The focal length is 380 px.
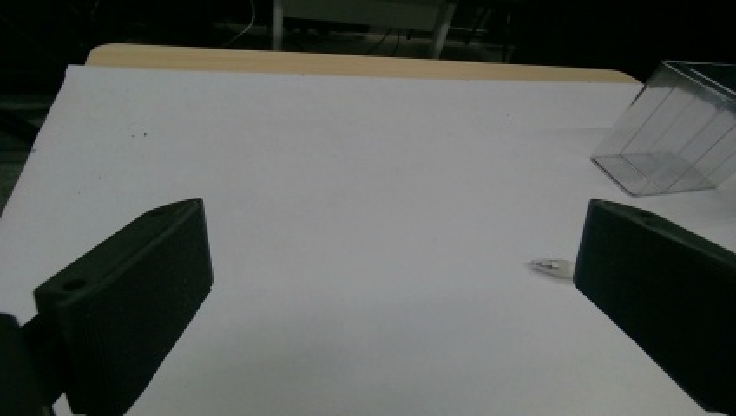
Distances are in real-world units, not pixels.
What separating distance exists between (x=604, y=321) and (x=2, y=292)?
32.9 centimetres

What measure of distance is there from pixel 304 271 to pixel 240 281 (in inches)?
1.41

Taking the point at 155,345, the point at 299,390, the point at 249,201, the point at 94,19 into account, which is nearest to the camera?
the point at 155,345

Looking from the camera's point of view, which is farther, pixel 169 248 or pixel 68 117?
pixel 68 117

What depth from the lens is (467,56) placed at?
6.870 ft

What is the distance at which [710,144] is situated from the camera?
31.1cm

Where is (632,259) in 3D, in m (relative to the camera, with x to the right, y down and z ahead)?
(0.056, 0.011, 0.079)

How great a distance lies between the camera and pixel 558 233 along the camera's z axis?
0.944ft

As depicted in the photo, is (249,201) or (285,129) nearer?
(249,201)

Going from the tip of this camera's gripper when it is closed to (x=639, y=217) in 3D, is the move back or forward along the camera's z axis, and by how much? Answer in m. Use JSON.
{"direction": "back", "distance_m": 0.031}

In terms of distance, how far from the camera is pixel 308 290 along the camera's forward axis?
0.691ft

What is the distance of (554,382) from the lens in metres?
0.200

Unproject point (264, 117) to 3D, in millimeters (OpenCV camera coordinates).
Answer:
(-89, -79, 324)

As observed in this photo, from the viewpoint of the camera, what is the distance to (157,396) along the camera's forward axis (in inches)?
6.28

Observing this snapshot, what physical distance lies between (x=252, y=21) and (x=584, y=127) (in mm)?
1655

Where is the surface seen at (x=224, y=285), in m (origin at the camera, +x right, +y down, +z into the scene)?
(-0.077, 0.041, 0.203)

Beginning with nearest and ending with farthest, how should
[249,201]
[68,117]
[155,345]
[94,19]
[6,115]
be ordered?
[155,345] < [249,201] < [68,117] < [6,115] < [94,19]

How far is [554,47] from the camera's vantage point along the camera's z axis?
1.280 metres

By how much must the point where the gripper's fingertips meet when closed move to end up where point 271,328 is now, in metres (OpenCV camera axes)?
(-0.059, 0.059, 0.079)

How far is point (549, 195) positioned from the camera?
0.321 metres

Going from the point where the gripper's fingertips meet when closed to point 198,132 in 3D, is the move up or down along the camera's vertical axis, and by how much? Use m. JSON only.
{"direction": "up", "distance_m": 0.061}

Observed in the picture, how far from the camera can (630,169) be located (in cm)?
34.4

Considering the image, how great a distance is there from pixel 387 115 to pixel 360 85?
0.058 m

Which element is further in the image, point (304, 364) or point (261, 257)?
point (261, 257)

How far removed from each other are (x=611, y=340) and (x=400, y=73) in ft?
1.214

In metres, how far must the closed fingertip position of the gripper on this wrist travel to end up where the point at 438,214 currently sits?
0.170
